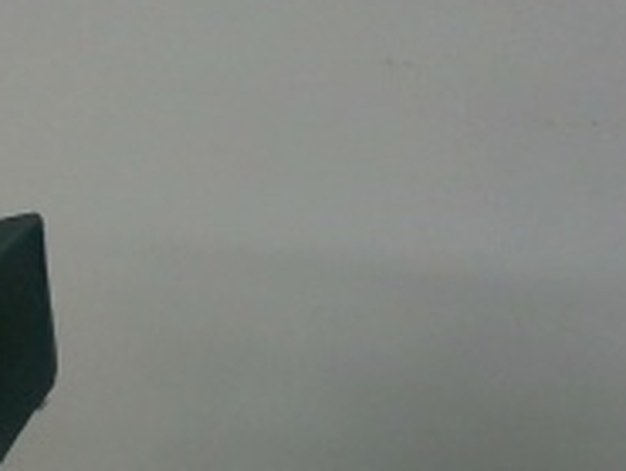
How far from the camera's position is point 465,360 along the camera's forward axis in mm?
171

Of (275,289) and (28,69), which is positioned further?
(28,69)

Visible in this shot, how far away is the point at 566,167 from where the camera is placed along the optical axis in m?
0.20

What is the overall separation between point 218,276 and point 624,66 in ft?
0.43

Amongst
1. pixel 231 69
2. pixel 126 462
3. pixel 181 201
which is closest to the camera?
pixel 126 462

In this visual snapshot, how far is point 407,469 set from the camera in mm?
159

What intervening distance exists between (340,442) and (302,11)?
0.468ft

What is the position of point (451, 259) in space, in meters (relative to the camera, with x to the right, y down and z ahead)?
(0.035, 0.006, 0.185)

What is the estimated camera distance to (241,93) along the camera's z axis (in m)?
0.22

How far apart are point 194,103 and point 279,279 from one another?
6.9 cm

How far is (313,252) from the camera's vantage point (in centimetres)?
19.1

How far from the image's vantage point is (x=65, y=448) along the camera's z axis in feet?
0.55

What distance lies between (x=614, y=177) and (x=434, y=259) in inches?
2.12

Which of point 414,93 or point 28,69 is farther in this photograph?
point 28,69

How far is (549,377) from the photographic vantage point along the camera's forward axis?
0.547 ft

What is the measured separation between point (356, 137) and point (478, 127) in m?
0.03

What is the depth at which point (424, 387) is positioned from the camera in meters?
0.17

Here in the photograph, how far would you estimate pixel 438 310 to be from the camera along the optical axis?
7.01 inches

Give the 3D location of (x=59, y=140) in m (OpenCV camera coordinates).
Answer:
(-0.077, -0.029, 0.221)

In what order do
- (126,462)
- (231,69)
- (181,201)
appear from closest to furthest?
(126,462)
(181,201)
(231,69)

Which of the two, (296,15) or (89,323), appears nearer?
(89,323)

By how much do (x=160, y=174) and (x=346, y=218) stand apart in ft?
0.18

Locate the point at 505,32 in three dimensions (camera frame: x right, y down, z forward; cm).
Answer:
(6.0, -6.3, 22.6)
